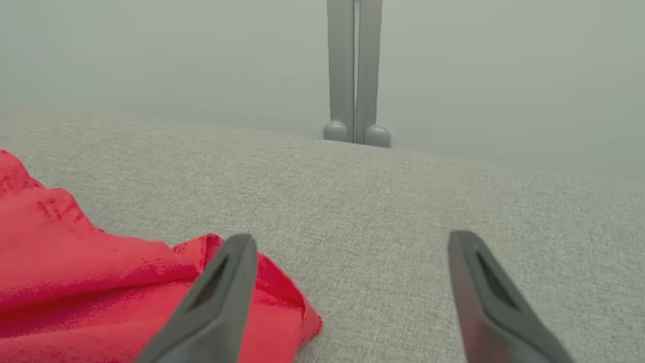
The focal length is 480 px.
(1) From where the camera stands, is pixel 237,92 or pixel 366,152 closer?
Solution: Pixel 366,152 is closest.
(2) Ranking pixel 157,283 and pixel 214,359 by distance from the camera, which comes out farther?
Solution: Probably pixel 157,283.
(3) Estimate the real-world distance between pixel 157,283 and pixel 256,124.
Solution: It's about 23.5 inches.
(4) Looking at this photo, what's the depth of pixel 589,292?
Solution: 9.9 inches from the camera.
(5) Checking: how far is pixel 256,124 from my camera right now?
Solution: Pixel 256,124 sits about 31.6 inches away.
